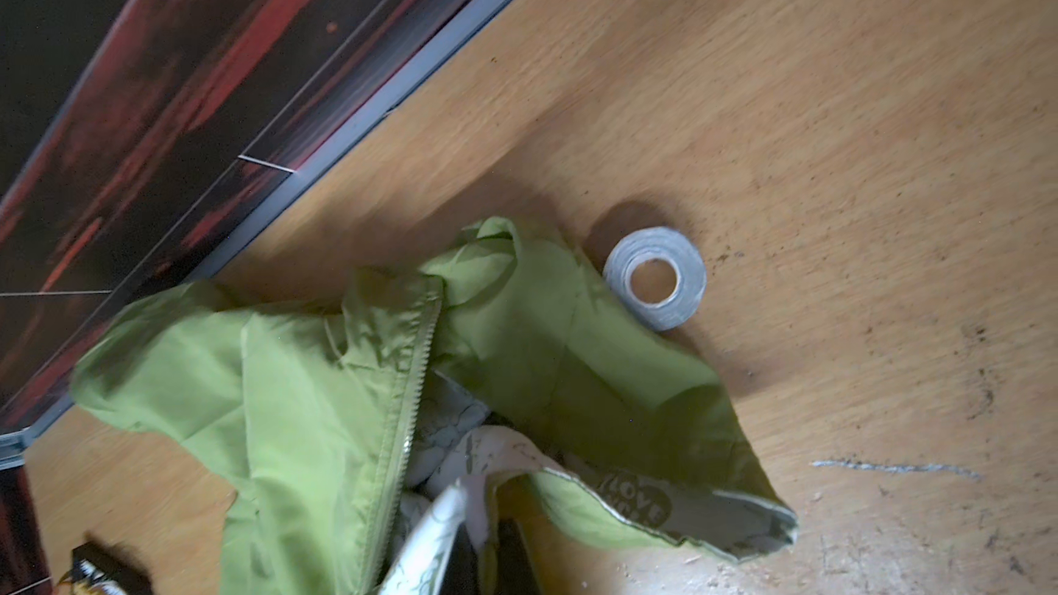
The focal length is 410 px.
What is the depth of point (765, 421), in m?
0.23
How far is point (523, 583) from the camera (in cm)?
7.3
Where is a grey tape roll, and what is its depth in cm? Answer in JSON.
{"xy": [653, 243], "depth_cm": 22.8}
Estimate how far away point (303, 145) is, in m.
0.37
